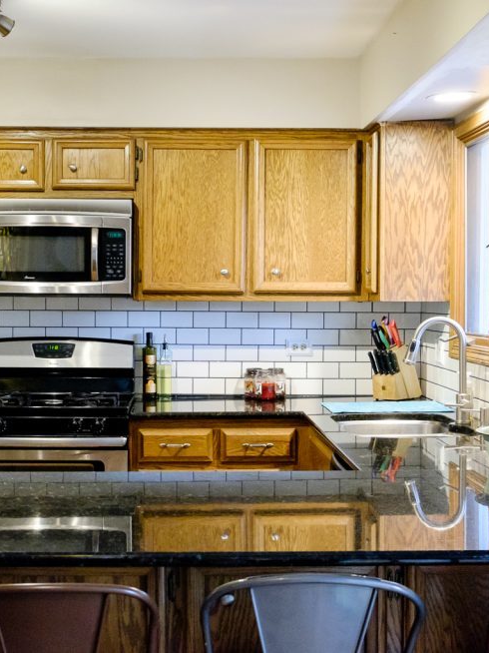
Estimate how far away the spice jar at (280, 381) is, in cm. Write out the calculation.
Edge pixels: (278, 367), (282, 399)
Real span ≈ 15.4 cm
Span in pixels = √((282 - 278)² + (399 - 367)²) = 32 px
Focal length ≈ 860 px
Depth = focal length · real span / span in pixels = 860 · 15.4 / 32 = 413.9 cm
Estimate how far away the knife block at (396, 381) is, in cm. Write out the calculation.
Edge pixels: (399, 346), (399, 400)
Real span ≈ 24.3 cm
Span in pixels = 400 - 346 = 54 px
Depth = focal length · real span / span in pixels = 860 · 24.3 / 54 = 387.0 cm
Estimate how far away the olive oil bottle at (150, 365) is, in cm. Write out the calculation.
Edge pixels: (150, 332), (149, 398)
Real span ≈ 31.9 cm
Span in pixels = √((150 - 149)² + (398 - 332)²) = 66 px
Depth = focal length · real span / span in pixels = 860 · 31.9 / 66 = 415.7 cm
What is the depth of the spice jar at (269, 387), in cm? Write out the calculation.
Edge pixels: (268, 369), (268, 401)
Real span ≈ 15.1 cm
Span in pixels = 401 - 369 = 32 px
Depth = focal length · real span / span in pixels = 860 · 15.1 / 32 = 405.8 cm
